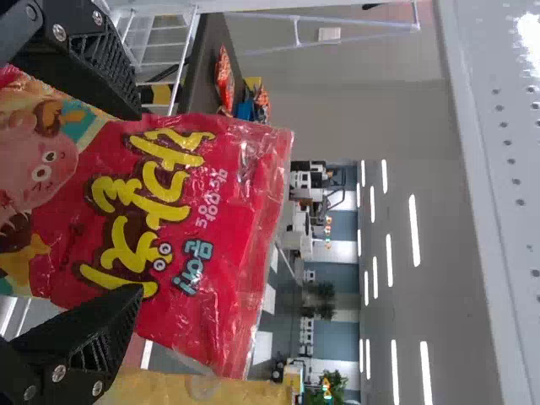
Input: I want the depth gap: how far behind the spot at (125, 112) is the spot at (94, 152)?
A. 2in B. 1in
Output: A
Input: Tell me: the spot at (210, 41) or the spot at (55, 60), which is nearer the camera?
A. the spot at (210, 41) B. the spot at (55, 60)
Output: B
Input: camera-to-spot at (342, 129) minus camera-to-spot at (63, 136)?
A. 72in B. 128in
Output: A
